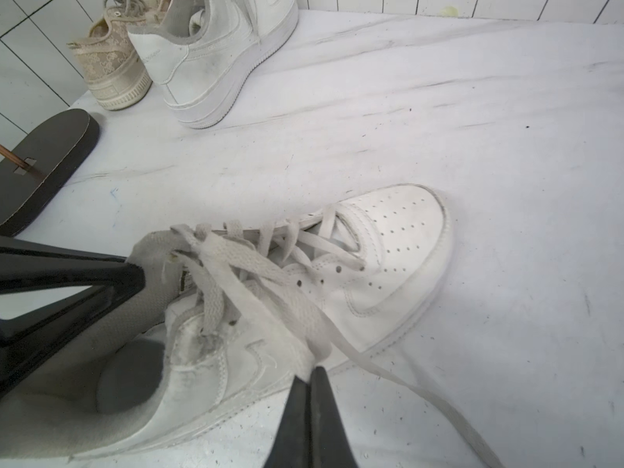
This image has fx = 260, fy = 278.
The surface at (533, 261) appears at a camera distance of 0.20 m.
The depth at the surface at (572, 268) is 0.20 m.
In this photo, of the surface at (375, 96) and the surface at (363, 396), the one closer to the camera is the surface at (363, 396).
